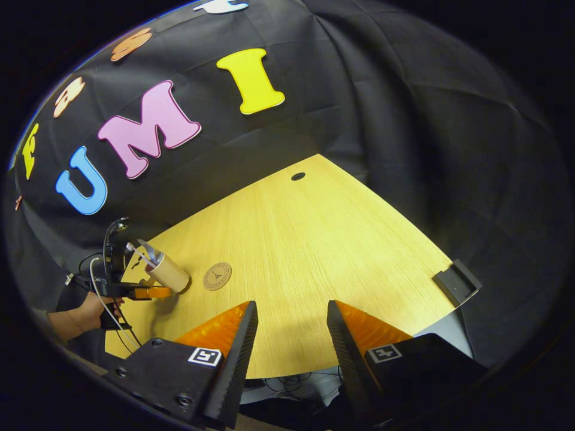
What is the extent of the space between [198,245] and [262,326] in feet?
1.320

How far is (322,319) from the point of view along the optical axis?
23.9 cm

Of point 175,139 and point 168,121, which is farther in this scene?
point 175,139

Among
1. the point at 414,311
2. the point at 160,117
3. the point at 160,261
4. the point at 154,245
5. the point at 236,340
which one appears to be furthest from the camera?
the point at 154,245

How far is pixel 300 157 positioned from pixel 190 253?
0.575m

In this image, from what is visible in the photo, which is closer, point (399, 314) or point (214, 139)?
point (399, 314)

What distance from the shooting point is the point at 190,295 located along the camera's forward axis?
39.5 centimetres

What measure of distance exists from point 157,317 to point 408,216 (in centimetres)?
90.3

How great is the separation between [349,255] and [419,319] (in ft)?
0.572

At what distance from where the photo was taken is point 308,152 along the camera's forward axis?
0.729m

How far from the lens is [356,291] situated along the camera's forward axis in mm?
253

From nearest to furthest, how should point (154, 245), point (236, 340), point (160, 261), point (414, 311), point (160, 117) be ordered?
point (236, 340)
point (414, 311)
point (160, 261)
point (160, 117)
point (154, 245)

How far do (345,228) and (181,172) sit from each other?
2.106ft

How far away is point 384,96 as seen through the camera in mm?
427

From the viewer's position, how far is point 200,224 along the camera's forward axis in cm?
68.6

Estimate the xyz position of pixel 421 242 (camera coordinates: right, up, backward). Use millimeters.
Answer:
(223, -49, -260)

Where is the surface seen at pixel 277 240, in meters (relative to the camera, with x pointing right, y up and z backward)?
(-0.022, -0.065, -0.430)

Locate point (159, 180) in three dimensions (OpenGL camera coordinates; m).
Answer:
(-0.517, 0.165, -0.640)

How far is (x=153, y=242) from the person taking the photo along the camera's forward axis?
783mm

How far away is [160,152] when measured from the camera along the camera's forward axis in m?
0.565

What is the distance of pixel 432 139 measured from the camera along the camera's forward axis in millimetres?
382

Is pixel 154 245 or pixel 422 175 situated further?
pixel 154 245

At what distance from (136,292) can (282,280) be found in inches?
11.97
